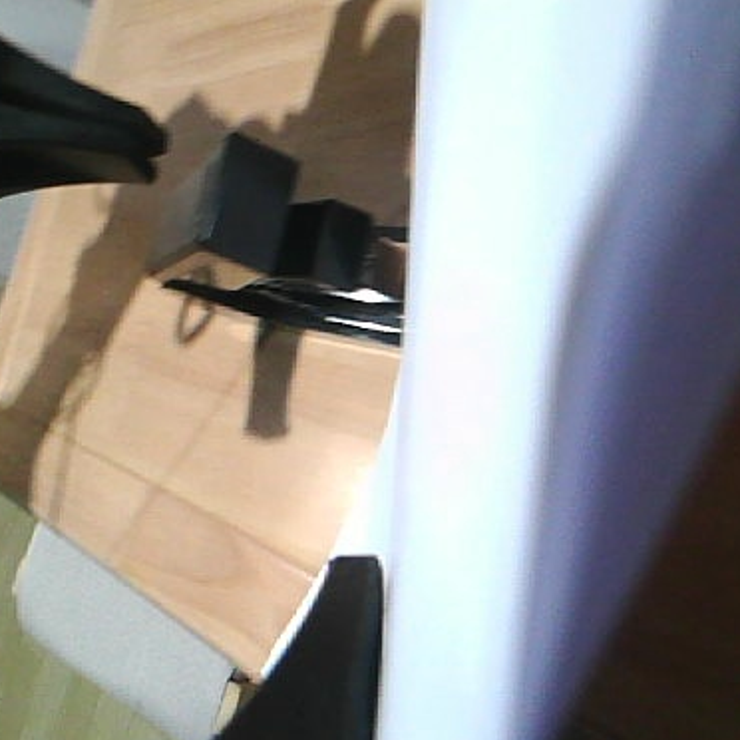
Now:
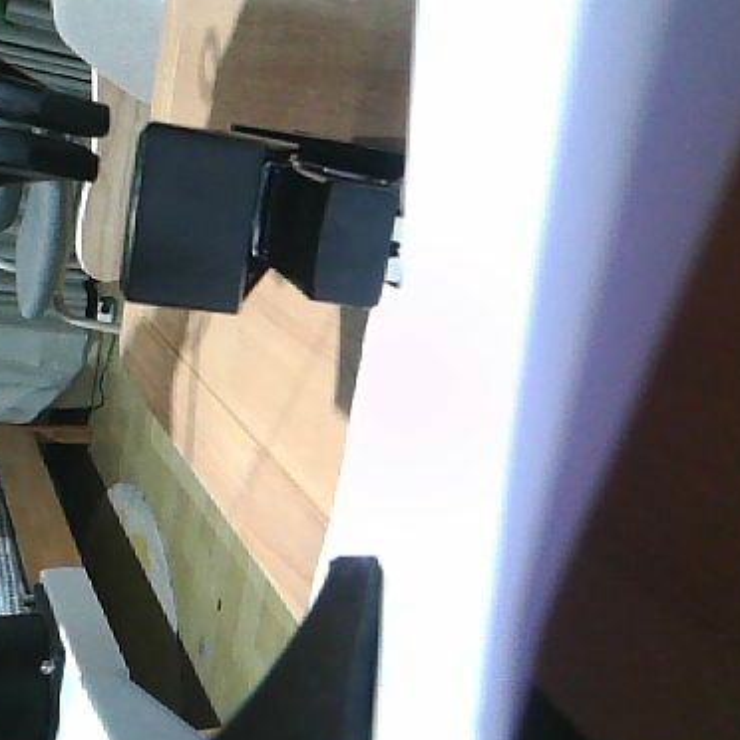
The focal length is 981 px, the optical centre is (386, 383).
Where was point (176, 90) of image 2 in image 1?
[62, 206]
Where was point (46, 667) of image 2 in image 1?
out of view
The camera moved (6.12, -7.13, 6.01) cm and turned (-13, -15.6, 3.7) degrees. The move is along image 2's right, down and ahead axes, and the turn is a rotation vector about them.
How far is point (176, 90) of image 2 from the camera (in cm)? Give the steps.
Same point in image 1: (62, 206)
Lens distortion: small
Without the rotation = (62, 206) rotated by (13, 15.6, -3.7) degrees = (311, -9)
Disparity in x = 311 − 176 = 135 px
Pixels from centre = 311 − 386 = -75 px
Depth = (focal length × move right − pixels from centre × move ahead) / disparity = (981 × 6.12 − (-75) × 6.01) / 135 = (6003.72 − (-450.75)) / 135 = 6454.47 / 135 = 47.8 cm
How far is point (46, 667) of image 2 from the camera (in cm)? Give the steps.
Same point in image 1: out of view, so can't triangulate
Depth ≈ 49.5 cm
